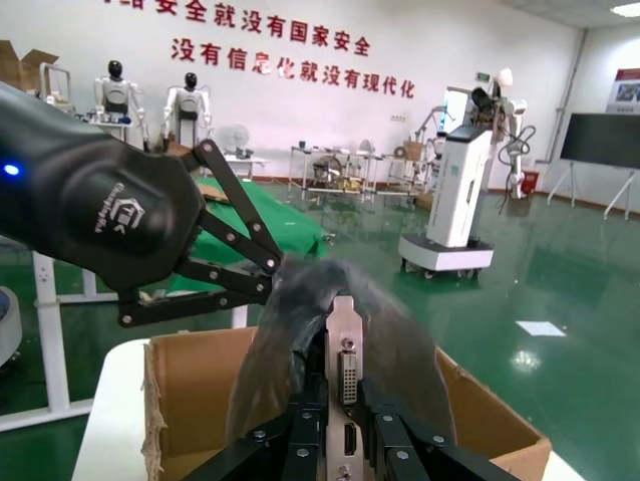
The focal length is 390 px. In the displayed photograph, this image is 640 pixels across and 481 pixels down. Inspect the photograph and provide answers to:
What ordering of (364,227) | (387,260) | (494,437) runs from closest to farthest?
(494,437) < (387,260) < (364,227)

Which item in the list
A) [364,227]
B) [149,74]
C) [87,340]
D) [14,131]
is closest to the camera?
[14,131]

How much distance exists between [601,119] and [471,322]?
17.864 feet

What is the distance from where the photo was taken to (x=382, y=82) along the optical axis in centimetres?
648.3

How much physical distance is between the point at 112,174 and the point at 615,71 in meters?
8.029

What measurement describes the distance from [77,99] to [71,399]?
15.988ft

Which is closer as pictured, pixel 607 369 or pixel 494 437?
pixel 494 437

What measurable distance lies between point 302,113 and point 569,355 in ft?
16.780

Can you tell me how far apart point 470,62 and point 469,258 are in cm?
516.7

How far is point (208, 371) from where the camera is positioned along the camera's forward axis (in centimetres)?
44.1

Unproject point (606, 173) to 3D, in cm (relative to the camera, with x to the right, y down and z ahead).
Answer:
(448.9, -105.3, 607.7)

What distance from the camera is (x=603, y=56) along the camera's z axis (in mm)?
6290

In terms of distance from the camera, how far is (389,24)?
6.241 meters

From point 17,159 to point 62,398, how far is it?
58.72 inches

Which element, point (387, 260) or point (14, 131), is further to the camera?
point (387, 260)

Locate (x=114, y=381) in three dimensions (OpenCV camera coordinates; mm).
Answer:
(-311, 213, 591)

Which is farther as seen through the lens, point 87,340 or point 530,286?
point 530,286

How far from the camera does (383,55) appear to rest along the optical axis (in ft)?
20.879

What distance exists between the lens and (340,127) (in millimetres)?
6465

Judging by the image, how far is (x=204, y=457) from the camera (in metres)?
0.463

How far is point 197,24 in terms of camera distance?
5398mm

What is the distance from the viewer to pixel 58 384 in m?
1.318

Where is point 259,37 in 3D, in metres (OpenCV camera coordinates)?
(-0.883, -2.949, 5.714)
